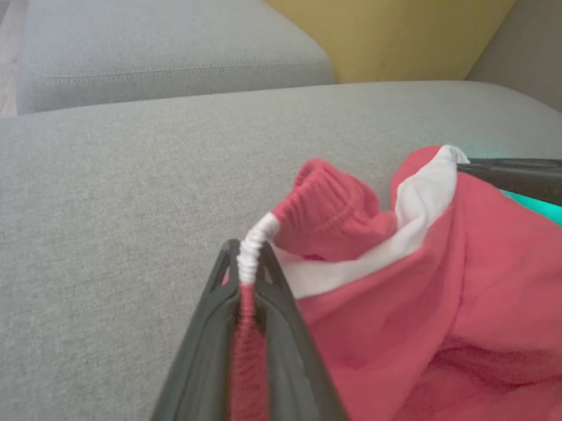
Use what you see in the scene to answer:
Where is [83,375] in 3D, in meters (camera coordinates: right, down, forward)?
(-0.088, 0.074, 0.112)

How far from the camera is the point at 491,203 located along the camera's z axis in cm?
20.4

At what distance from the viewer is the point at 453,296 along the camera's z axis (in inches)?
5.68

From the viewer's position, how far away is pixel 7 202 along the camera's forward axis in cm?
16.2

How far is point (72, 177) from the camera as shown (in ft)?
0.613

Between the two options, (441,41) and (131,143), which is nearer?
(131,143)

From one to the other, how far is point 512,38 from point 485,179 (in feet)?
1.965

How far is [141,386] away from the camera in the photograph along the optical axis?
0.116 metres

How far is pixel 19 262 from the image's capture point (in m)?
0.137

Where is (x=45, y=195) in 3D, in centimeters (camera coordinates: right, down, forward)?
(-15.6, -1.0, 17.1)

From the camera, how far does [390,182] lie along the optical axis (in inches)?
9.64

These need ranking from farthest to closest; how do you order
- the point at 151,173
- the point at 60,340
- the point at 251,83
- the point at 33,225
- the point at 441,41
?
the point at 441,41, the point at 251,83, the point at 151,173, the point at 33,225, the point at 60,340

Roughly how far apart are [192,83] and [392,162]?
33.7 centimetres

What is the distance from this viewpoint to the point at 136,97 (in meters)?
0.409

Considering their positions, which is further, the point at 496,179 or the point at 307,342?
the point at 496,179

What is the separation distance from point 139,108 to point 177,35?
0.261 m

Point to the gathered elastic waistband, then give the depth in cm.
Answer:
[252, 251], 8.6 cm

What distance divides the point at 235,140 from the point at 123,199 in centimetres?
11.1
